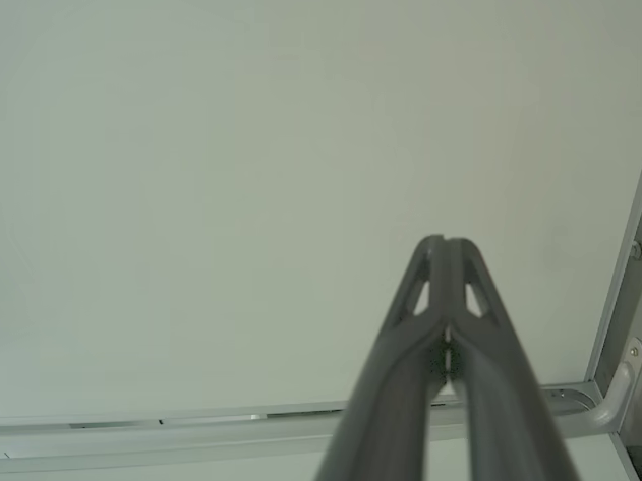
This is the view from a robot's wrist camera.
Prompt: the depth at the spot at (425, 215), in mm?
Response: Relative to the camera, the spot at (425, 215) sits at a depth of 796 mm.

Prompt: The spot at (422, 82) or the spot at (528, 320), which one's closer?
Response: Between the spot at (528, 320) and the spot at (422, 82), the lens is nearest to the spot at (422, 82).

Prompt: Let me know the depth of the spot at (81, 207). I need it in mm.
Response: The distance from the camera to the spot at (81, 207) is 807 mm.

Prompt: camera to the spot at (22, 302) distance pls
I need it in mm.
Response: The spot at (22, 302) lies at roughly 912 mm from the camera.

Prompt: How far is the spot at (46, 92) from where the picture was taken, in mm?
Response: Measured from the camera, the spot at (46, 92) is 715 mm away.

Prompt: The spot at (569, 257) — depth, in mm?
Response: The camera is separated from the spot at (569, 257) by 822 mm.

